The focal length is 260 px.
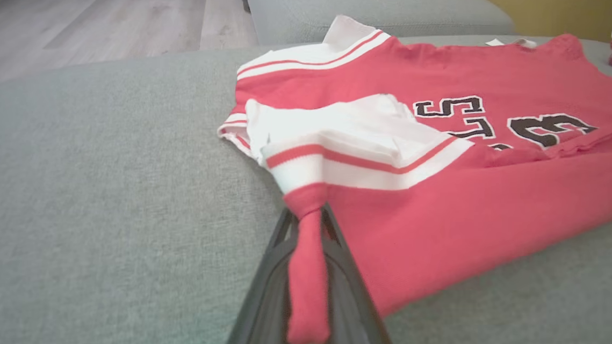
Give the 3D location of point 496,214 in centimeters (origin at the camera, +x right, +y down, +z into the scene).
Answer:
(9.9, 2.2, 13.4)

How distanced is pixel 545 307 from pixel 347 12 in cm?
55.7

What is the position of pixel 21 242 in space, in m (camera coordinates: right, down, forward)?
(-0.156, 0.039, 0.134)

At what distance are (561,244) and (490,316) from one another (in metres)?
0.071

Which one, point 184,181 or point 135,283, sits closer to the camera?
point 135,283

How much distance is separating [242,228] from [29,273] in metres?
0.109

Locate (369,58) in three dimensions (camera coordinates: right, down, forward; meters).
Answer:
(0.062, -0.111, 0.261)

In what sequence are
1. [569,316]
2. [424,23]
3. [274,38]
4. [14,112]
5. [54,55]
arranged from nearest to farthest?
1. [569,316]
2. [14,112]
3. [424,23]
4. [274,38]
5. [54,55]

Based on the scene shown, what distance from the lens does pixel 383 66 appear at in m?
0.256

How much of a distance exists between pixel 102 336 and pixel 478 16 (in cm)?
78.9

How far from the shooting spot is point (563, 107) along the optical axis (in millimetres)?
225

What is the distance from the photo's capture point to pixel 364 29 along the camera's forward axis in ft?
0.891

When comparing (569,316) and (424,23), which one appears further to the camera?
(424,23)

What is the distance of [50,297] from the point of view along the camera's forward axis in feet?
0.381

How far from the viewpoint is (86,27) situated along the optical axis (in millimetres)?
1351

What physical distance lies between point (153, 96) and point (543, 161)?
299mm

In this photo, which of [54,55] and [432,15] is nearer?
[432,15]

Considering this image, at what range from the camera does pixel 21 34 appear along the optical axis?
1.290 m

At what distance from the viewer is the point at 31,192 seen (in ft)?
0.517

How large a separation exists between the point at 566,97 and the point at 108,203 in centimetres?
37.9

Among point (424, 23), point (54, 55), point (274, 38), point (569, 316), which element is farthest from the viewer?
point (54, 55)

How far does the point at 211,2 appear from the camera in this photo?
1673 millimetres

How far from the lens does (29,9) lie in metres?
1.564
